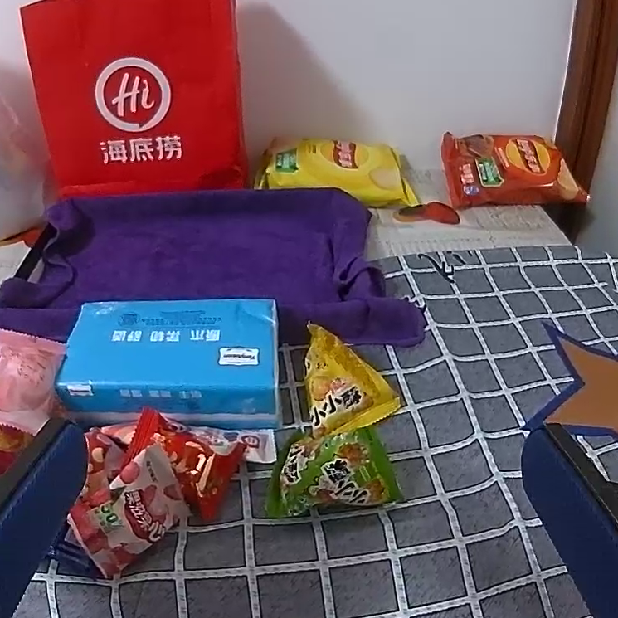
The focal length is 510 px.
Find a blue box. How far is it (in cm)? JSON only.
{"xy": [201, 362], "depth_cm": 33.2}
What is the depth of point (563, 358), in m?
0.404
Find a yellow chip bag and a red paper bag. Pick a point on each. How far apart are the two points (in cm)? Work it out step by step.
Yellow chip bag: pixel (367, 171), depth ≈ 60.2 cm
Red paper bag: pixel (136, 66), depth ≈ 47.8 cm
Difference across the image ≈ 26.5 cm
Depth difference = 60.2 - 47.8 = 12.4 cm
Straight-line distance = √(difference across the image² + depth difference²) = √(26.5² + 12.4²) = 29.3 cm
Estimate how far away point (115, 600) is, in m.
0.244
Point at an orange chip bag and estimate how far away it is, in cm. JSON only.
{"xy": [486, 167], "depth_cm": 61.6}
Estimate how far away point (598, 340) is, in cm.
42.3
